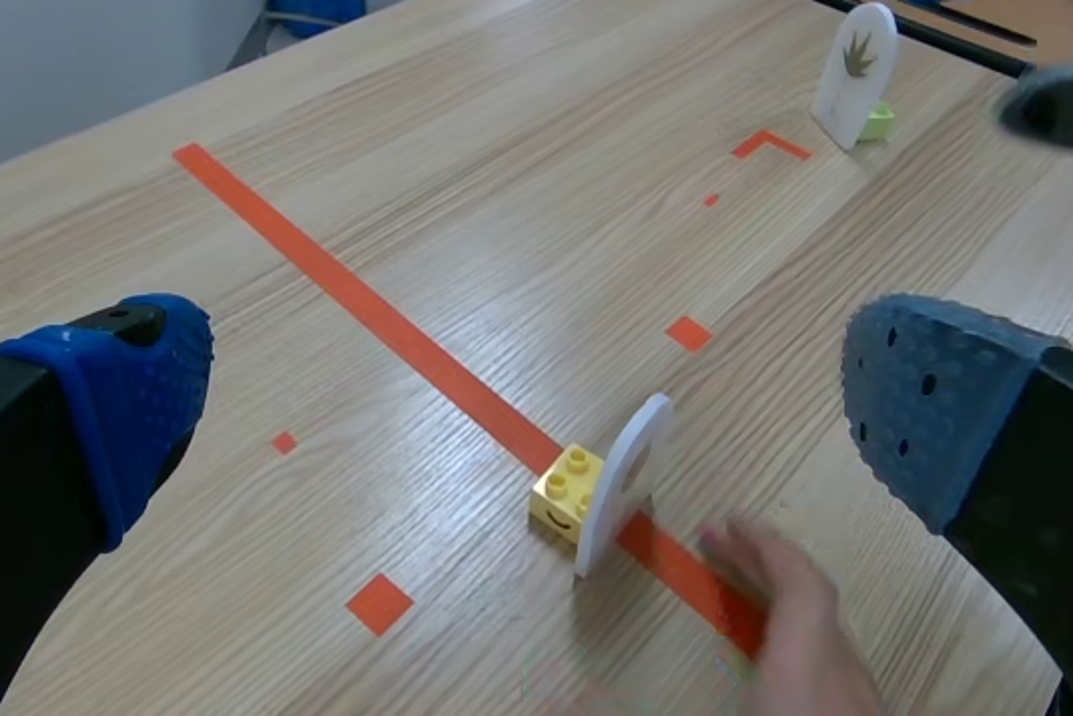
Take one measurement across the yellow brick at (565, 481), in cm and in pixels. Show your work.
Physical size ≈ 3.6 cm
Edge pixels: (551, 527), (577, 447)
Apparent size = √((577 - 551)² + (527 - 447)²) = 84 px
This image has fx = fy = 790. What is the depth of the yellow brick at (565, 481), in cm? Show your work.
Distance from the camera = focal length × physical size / apparent size = 790 × 3.6 / 84 = 33.9 cm
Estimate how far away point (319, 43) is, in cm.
62.0
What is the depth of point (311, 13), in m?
2.022
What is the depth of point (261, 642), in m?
0.304
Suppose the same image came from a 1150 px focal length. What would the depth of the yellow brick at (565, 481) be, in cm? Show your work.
Distance from the camera = focal length × physical size / apparent size = 1150 × 3.6 / 84 = 49.3 cm
